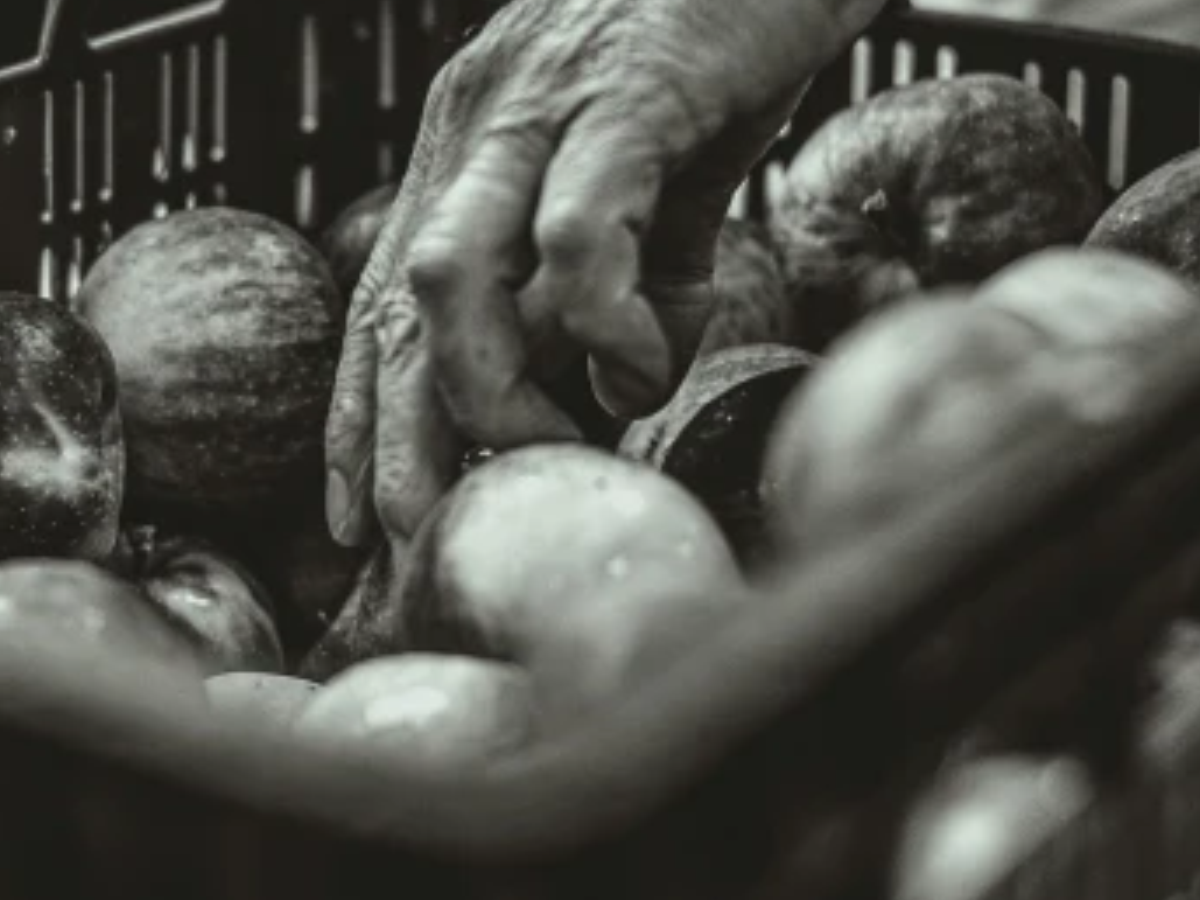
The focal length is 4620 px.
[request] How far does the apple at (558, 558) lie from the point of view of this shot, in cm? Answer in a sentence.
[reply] The apple at (558, 558) sits about 93.9 cm away.
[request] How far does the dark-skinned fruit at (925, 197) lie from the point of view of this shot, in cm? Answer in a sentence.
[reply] The dark-skinned fruit at (925, 197) sits about 113.2 cm away.
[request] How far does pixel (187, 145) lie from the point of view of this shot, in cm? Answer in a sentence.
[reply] Pixel (187, 145) sits about 120.1 cm away.
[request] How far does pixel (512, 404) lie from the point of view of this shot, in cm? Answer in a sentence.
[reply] Pixel (512, 404) sits about 96.7 cm away.
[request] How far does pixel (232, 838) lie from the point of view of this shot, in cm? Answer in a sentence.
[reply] Pixel (232, 838) sits about 69.2 cm away.
